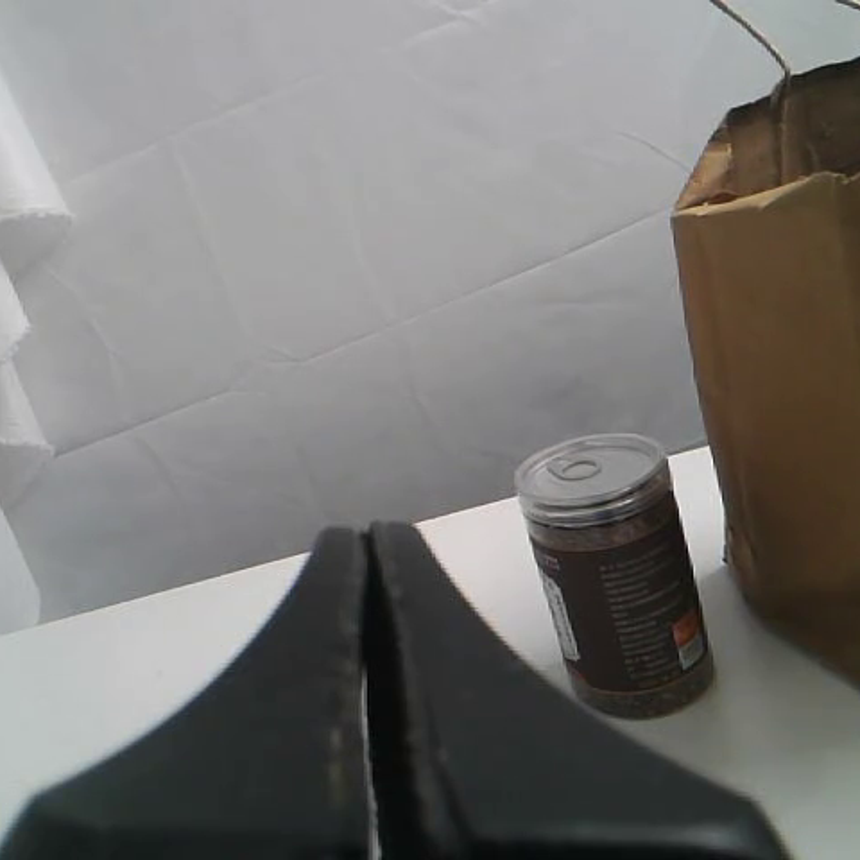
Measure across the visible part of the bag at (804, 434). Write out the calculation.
Real size ≈ 27.1 cm
Edge pixels: (804, 72), (804, 651)
Apparent size = 651 − 72 = 579 px
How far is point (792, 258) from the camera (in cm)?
32.6
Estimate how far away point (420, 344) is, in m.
0.851
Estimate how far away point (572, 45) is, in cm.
75.0
